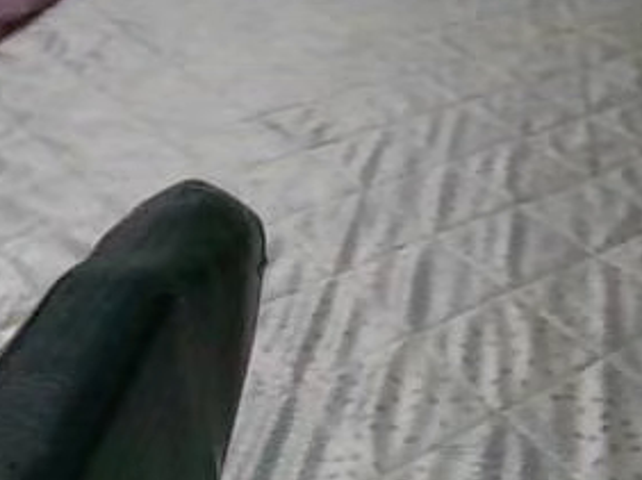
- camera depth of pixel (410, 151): 88 centimeters
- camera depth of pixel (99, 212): 83 centimeters
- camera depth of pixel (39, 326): 7 centimeters
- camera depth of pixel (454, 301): 69 centimeters
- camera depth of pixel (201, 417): 9 centimeters
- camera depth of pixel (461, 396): 61 centimeters
